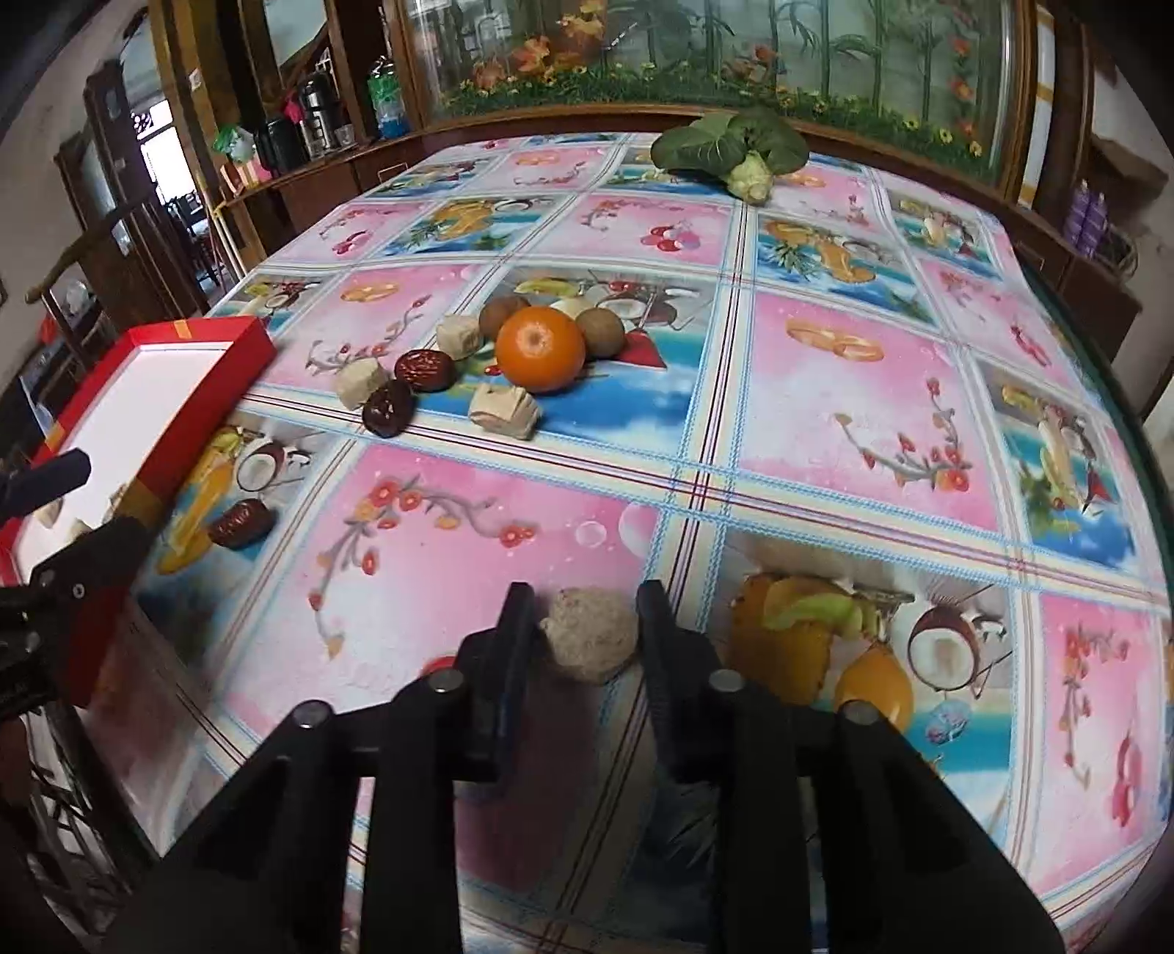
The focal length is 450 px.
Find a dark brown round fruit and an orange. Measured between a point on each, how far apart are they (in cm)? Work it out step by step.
Dark brown round fruit: at (601, 326), depth ≈ 17.7 cm
Orange: at (540, 349), depth ≈ 16.2 cm
Offset in the image plane ≈ 2.8 cm
Depth offset = 17.7 - 16.2 = 1.5 cm
Distance = √(offset in the image plane² + depth offset²) = √(2.8² + 1.5²) = 3.2 cm
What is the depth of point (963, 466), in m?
0.14
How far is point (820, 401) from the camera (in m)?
0.17
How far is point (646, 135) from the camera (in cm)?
40.9
